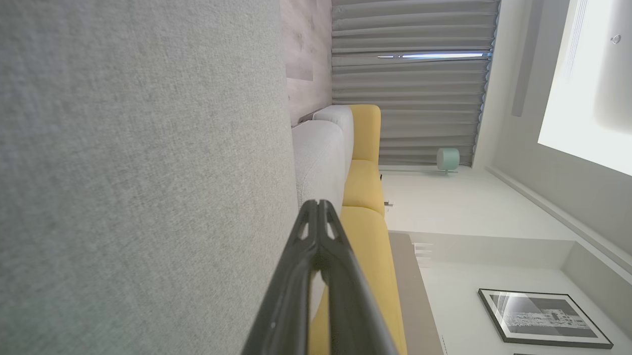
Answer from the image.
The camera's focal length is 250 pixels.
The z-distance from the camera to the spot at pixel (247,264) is 0.22m.
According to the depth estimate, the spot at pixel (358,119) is 2.80m from the camera.
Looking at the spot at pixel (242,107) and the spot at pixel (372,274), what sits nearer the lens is the spot at pixel (242,107).
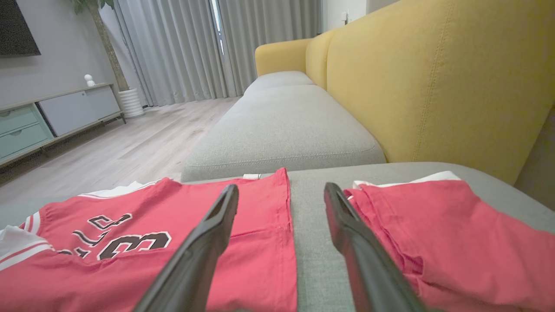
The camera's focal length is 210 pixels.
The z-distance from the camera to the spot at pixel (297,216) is 0.27m.
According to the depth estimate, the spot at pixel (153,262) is 0.22m from the camera.
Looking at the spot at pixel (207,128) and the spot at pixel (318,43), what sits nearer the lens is the spot at pixel (318,43).
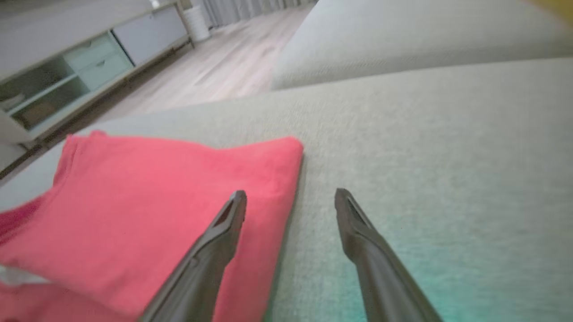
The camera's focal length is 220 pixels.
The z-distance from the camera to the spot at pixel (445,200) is 0.12m.
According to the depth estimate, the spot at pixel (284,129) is 0.21m from the camera.
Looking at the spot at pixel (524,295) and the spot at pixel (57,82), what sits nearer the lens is the spot at pixel (524,295).
